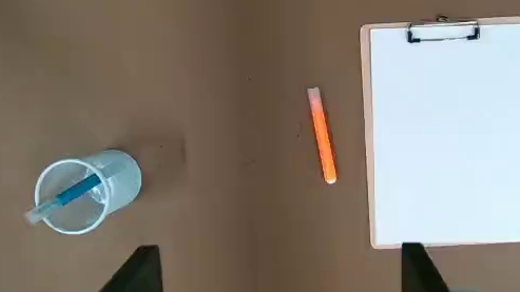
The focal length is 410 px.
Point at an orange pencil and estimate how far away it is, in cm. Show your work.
Location: (322, 149)
Endpoints: (312, 87), (331, 183)
Size in the image = sqrt((331 - 312)**2 + (183 - 87)**2) = 98 px
Physical size ~ 13.5 cm
Depth = focal length * physical size / size in the image = 410 * 13.5 / 98 = 56.5 cm
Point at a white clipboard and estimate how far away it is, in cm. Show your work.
Location: (448, 134)
Endpoints: (443, 22), (453, 245)
Size in the image = sqrt((453 - 443)**2 + (245 - 22)**2) = 223 px
Physical size ~ 30.8 cm
Depth = focal length * physical size / size in the image = 410 * 30.8 / 223 = 56.6 cm
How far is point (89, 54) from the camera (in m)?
0.568
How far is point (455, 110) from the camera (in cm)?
55.9
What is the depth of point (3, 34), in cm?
56.9
